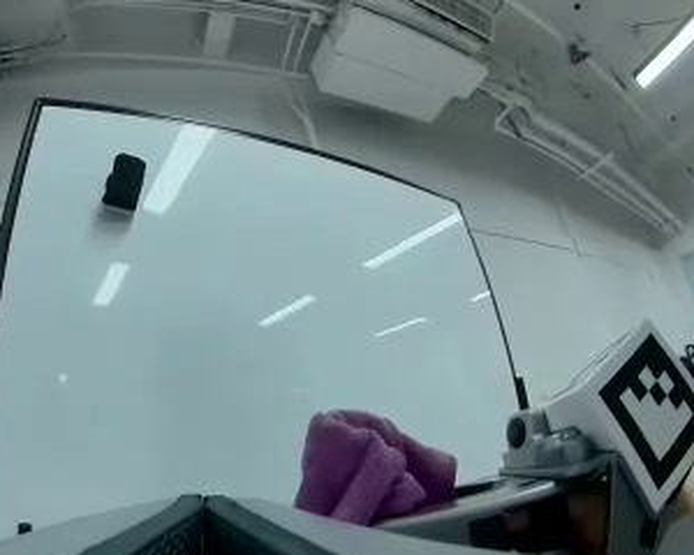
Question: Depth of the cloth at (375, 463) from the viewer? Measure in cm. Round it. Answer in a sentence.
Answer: The camera is separated from the cloth at (375, 463) by 15 cm.

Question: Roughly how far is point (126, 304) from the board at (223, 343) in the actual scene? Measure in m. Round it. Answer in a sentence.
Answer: Taking depth into account, point (126, 304) and the board at (223, 343) are 0.16 m apart.

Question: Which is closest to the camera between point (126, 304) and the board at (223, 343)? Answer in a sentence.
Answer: Looking at point (126, 304) and the board at (223, 343), what sits nearer the lens is point (126, 304).

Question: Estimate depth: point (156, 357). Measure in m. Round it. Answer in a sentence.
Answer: Point (156, 357) is at a depth of 0.42 m.

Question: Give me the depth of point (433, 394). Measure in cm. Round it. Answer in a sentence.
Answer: Point (433, 394) has a depth from the camera of 76 cm.

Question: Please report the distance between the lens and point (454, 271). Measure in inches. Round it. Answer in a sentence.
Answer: The distance between the lens and point (454, 271) is 40 in.

